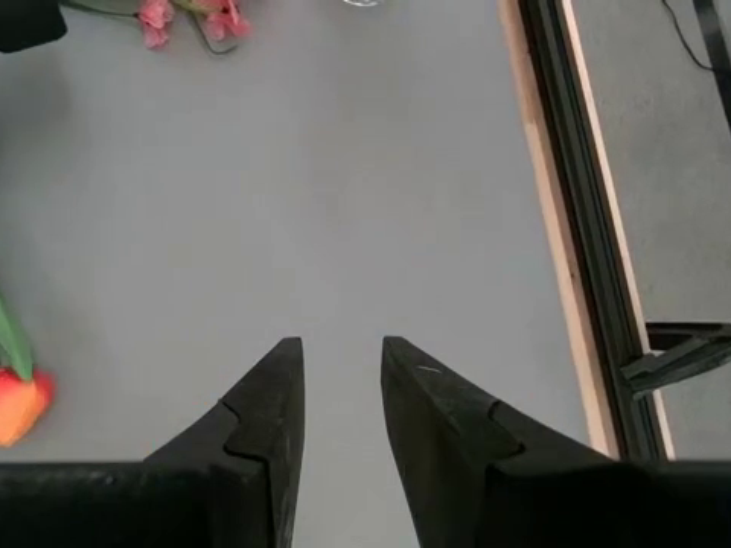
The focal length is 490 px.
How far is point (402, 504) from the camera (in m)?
0.307
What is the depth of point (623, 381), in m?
0.336
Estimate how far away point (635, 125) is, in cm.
152.2
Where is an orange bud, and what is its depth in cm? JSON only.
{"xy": [12, 401], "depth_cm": 25.6}
